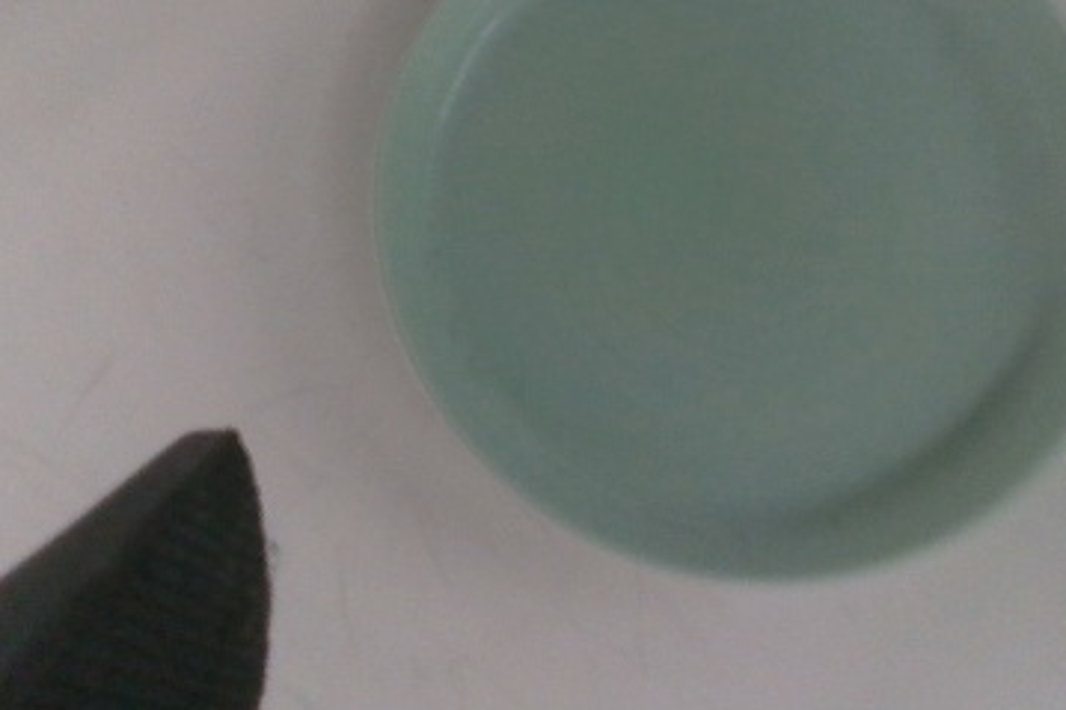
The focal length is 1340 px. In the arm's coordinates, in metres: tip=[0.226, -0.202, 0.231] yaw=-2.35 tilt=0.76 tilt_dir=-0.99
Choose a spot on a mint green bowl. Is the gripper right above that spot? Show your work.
Mint green bowl: at (758, 209)
Where the gripper would land: (495, 650)
Gap right in the image ≈ 0.069 m
Gap up in the image ≈ 0.108 m
Image right, in the arm's axes = (cos(yaw), sin(yaw)) = (cos(-2.35), sin(-2.35)) = (-0.703, -0.711)
Image up, in the arm's axes = (-sin(yaw), cos(yaw)) = (0.711, -0.703)
Move = gap right × image right + gap up × image up = 0.069 × (-0.703, -0.711) + 0.108 × (0.711, -0.703) = (0.028, -0.125) m
Target = tip + move = (0.226, -0.202) + (0.028, -0.125) = (0.254, -0.327) m
Distance to move = √(0.028² + (-0.125)²) = 0.128 m
Lined up (within 0.02 m)? 0.128 ≥ 0.02, so no
